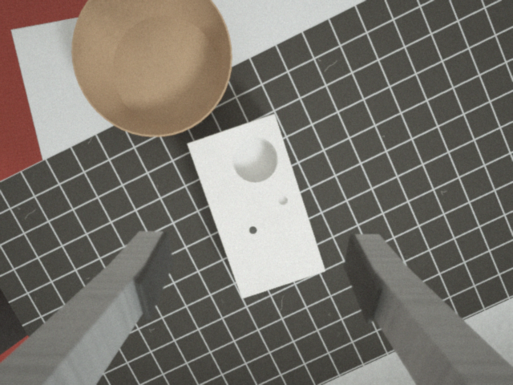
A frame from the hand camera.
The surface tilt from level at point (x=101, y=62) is 65°.
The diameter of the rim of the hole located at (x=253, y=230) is 0.007 m.
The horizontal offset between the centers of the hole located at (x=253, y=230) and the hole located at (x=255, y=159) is 0.059 m.
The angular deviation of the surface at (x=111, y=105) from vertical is 24°.
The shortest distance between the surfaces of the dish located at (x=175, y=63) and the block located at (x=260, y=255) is 0.010 m.
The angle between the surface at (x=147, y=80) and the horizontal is 0°.
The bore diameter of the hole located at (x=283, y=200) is 0.008 m.
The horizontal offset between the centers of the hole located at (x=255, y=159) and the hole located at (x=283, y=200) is 0.041 m.
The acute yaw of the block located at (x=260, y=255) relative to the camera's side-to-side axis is 71°.
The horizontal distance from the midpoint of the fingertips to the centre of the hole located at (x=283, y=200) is 0.023 m.
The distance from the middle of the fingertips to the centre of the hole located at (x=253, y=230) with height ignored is 0.023 m.
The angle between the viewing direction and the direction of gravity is 5°.
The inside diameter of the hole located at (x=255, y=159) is 0.038 m.
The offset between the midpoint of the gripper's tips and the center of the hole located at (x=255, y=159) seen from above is 0.036 m.
